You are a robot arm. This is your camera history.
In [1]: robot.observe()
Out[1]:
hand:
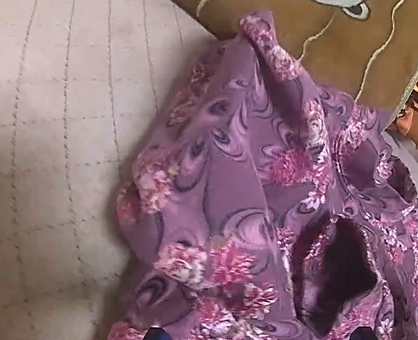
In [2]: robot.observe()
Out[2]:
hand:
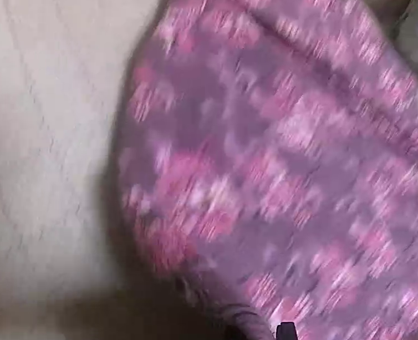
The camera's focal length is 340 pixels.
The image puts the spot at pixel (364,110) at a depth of 37.1 centimetres.
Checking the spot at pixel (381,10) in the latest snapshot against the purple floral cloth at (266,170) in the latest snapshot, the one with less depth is the purple floral cloth at (266,170) in the latest snapshot.
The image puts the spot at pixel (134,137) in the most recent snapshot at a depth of 16.2 centimetres.
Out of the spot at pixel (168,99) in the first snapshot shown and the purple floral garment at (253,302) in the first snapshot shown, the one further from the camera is the spot at pixel (168,99) in the first snapshot shown.
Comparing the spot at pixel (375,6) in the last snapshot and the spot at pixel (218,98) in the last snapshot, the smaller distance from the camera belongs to the spot at pixel (218,98) in the last snapshot.
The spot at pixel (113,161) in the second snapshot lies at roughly 17.3 centimetres from the camera.
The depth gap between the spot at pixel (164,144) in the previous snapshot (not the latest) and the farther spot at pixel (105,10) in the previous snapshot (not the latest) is 6.7 centimetres.
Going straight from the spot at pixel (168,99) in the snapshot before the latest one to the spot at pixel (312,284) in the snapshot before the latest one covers 16.9 centimetres.
